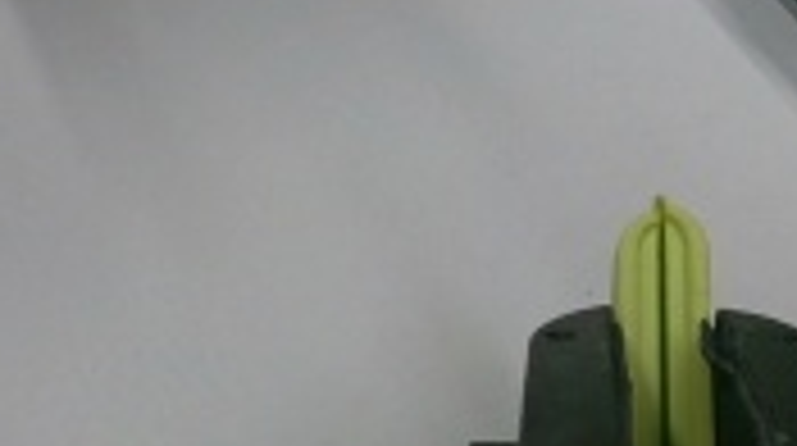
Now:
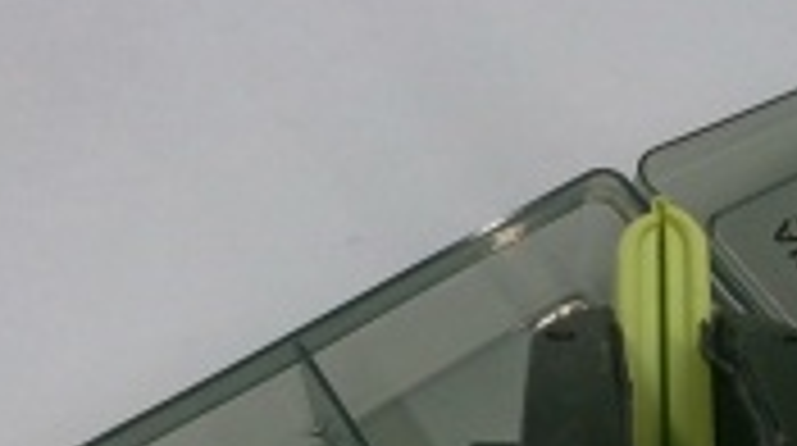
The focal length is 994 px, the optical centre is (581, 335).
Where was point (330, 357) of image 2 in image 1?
out of view
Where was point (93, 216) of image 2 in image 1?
out of view
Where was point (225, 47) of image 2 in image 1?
out of view
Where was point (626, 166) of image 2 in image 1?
out of view
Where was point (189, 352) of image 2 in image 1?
out of view
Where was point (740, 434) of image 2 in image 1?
on the gripper
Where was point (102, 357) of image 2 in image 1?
out of view
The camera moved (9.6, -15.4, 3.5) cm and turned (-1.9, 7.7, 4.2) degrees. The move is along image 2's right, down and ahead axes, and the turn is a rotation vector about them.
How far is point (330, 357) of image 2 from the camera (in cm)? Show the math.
Match in image 1: out of view, so can't triangulate
Depth ≈ 16.4 cm
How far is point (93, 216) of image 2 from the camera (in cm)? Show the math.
Match in image 1: out of view, so can't triangulate
Depth ≈ 21.0 cm
